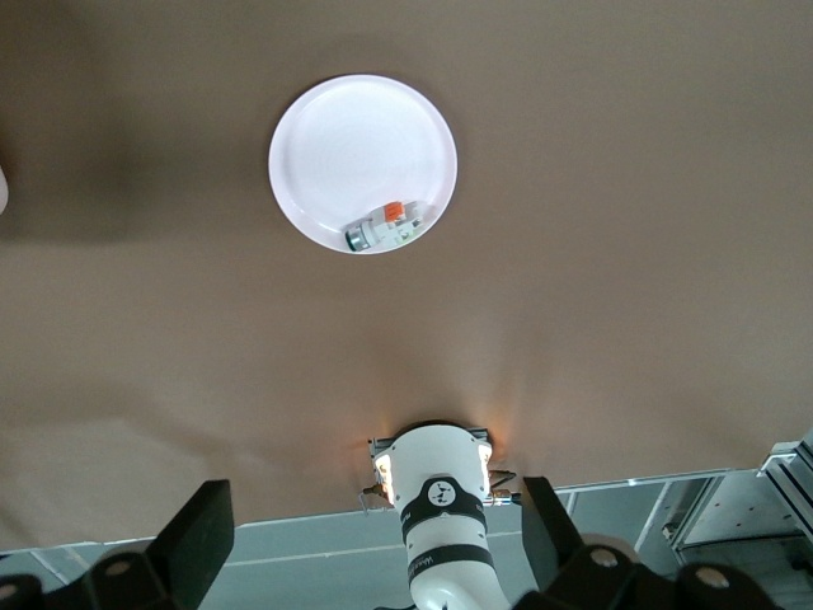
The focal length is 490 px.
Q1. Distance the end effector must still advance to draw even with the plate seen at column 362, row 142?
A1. 34.1 centimetres more.

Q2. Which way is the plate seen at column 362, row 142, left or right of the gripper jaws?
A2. My answer: left.

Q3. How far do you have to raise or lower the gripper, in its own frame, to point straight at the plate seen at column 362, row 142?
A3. Go 18.2 centimetres up.

